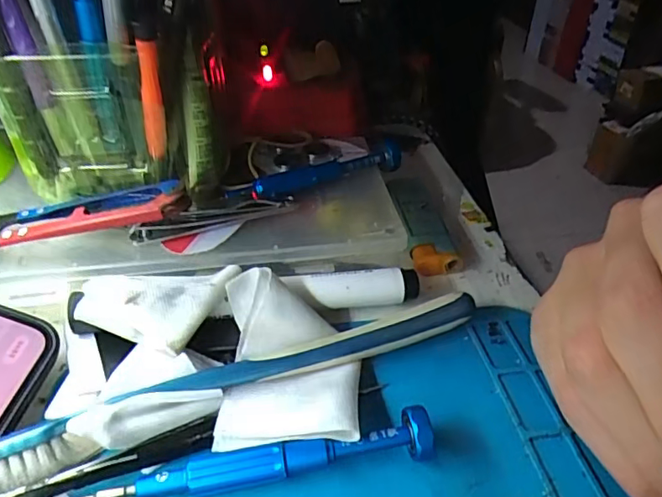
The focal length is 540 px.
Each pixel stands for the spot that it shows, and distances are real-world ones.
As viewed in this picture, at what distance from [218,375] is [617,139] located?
212.2cm

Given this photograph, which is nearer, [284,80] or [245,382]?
[245,382]

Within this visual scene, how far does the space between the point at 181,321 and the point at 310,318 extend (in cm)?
4.9

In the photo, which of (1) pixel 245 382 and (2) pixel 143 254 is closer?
(1) pixel 245 382

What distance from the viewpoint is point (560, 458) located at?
17.7 cm

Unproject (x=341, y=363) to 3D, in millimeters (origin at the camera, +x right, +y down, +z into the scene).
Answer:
(4, 43, 202)

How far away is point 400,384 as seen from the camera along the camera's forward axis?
0.203 meters

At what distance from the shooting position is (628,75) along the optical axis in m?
1.943

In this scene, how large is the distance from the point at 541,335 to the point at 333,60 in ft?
0.693

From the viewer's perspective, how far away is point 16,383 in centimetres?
18.9

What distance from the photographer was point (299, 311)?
0.210 m

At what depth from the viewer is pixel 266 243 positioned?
23.2 cm

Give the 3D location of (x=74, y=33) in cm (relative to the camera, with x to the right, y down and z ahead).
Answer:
(-9.9, -8.3, 20.7)

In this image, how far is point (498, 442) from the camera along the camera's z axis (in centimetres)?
18.2

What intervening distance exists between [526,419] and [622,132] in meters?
2.072

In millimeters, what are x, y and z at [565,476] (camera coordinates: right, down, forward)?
(75, 73, 172)

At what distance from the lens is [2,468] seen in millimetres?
161

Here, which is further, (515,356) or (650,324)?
(515,356)

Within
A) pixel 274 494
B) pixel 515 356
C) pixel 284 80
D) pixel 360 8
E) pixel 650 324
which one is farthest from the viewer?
pixel 360 8

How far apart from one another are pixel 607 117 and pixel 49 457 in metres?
2.220

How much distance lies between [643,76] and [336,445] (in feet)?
7.160

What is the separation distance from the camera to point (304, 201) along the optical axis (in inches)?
9.94

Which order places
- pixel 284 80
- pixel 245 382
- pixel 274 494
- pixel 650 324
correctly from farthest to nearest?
pixel 284 80 → pixel 245 382 → pixel 274 494 → pixel 650 324
